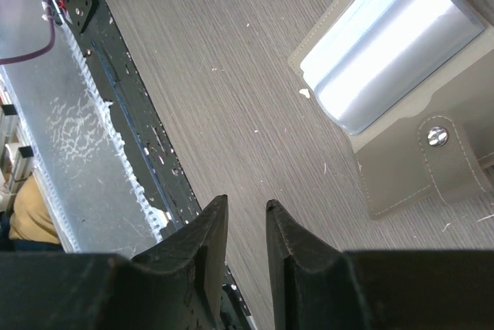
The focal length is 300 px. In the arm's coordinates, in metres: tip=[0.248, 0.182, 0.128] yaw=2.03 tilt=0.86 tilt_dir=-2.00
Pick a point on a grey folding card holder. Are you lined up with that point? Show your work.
Grey folding card holder: at (425, 84)
Where the gripper would land, going straight down: (333, 162)
Gap right in the image ≈ 0.060 m
Gap up in the image ≈ 0.061 m
Image right, in the arm's axes = (cos(yaw), sin(yaw)) = (cos(2.03), sin(2.03)) = (-0.443, 0.896)
Image up, in the arm's axes = (-sin(yaw), cos(yaw)) = (-0.896, -0.443)
Move = gap right × image right + gap up × image up = 0.060 × (-0.443, 0.896) + 0.061 × (-0.896, -0.443) = (-0.081, 0.027) m
New position = tip + move = (0.248, 0.182) + (-0.081, 0.027) = (0.167, 0.209) m
Distance to move = √((-0.081)² + 0.027²) = 0.085 m
Lined up (within 0.02 m)? 0.085 ≥ 0.02, so no
